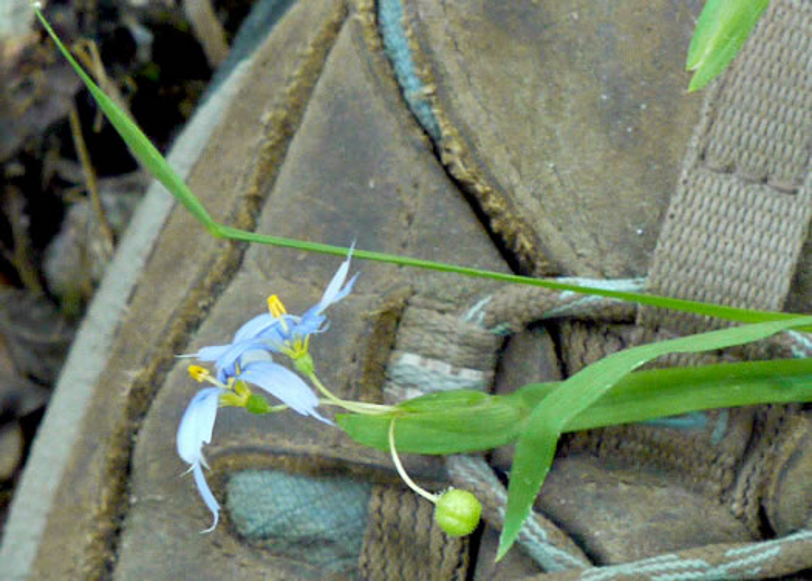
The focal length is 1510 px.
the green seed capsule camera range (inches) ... 5.7
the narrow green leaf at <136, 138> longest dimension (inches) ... 1.1
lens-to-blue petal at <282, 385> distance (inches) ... 5.8
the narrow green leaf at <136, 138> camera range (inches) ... 5.8
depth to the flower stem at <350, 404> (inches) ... 5.8
